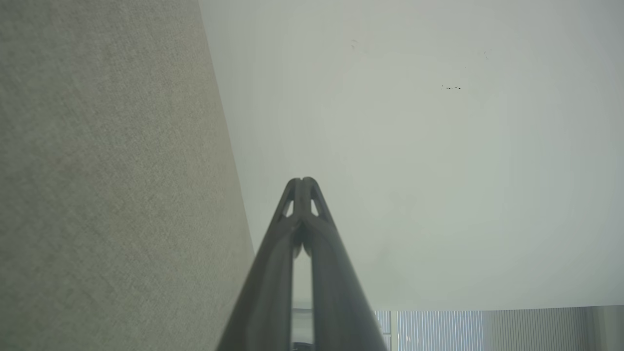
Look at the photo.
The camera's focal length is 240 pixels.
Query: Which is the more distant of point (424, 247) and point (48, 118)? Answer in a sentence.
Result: Of the pair point (424, 247) and point (48, 118), the one farther out is point (424, 247).
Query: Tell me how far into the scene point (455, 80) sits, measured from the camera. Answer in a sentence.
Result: The camera is separated from point (455, 80) by 561 millimetres.
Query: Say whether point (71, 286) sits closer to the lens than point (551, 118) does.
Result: yes
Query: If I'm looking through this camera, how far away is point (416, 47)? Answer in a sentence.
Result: In camera coordinates, point (416, 47) has a depth of 522 millimetres.
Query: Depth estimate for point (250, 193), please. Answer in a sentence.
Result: The camera is separated from point (250, 193) by 771 millimetres.
